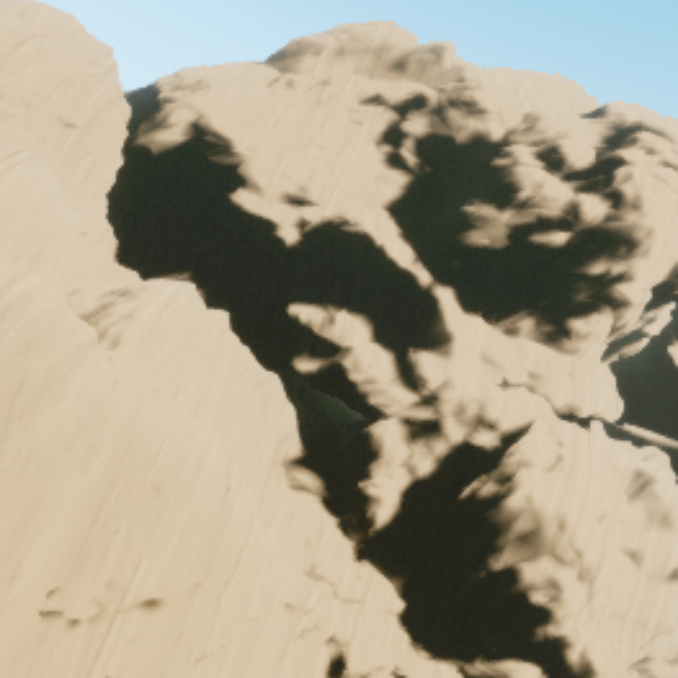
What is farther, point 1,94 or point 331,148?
point 331,148

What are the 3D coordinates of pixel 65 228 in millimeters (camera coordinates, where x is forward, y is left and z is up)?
(38826, 13388, 5360)

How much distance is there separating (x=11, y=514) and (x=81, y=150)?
30.9 meters

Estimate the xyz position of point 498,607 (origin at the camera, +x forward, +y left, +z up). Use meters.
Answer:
(49.86, -7.87, -13.29)

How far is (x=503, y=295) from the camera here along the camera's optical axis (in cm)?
5344

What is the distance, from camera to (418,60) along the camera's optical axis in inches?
2546

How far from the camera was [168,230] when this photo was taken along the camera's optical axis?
5543 centimetres

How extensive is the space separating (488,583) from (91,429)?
27.5 metres

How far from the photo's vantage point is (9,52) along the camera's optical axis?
143ft

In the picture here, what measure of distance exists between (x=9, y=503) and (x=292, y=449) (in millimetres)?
25359

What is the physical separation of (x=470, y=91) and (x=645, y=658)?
36077 millimetres

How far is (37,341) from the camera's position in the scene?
94.1 feet

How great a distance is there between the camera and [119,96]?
5390 centimetres

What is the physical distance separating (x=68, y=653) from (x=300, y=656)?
1597 cm

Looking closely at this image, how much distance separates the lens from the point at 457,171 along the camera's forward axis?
59.0 metres

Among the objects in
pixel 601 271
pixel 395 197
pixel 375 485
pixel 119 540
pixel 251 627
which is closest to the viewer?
pixel 119 540

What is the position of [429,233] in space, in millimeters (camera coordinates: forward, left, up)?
(53942, -5545, 7051)

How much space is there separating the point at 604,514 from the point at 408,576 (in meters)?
11.3

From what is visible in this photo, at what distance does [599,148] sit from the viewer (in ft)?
183

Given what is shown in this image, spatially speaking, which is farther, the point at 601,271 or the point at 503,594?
the point at 601,271

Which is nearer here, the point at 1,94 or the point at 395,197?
the point at 1,94

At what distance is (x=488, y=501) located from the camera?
155 ft

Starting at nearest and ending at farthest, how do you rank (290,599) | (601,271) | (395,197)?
(290,599) < (601,271) < (395,197)
